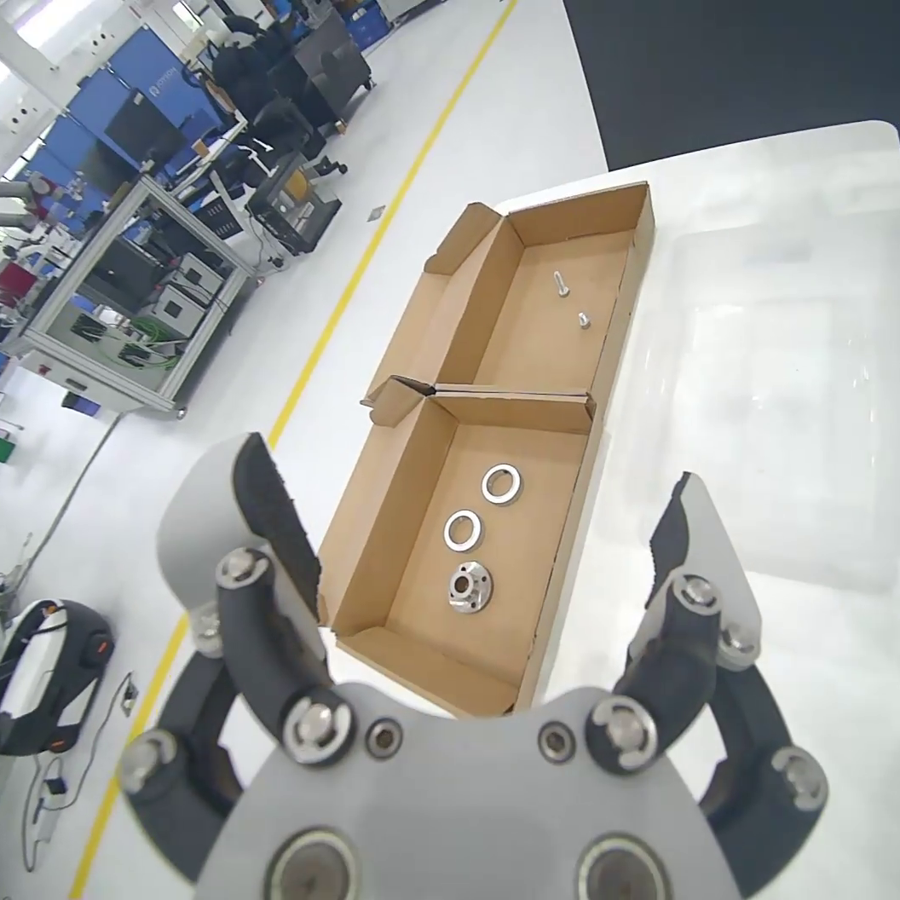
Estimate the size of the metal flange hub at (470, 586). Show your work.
Real size ≈ 5.6 cm
Opposite edges: (466, 613), (474, 561)
Apparent size = √((474 - 466)² + (613 - 561)²) = 53 px
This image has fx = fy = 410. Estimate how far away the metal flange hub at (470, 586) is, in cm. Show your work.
Depth = focal length × real size / apparent size = 410 × 5.6 / 53 = 43.3 cm
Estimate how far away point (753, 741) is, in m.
0.068
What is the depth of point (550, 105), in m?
2.115
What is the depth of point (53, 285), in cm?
210.0
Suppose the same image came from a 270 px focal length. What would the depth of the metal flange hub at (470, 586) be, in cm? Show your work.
Depth = focal length × real size / apparent size = 270 × 5.6 / 53 = 28.5 cm
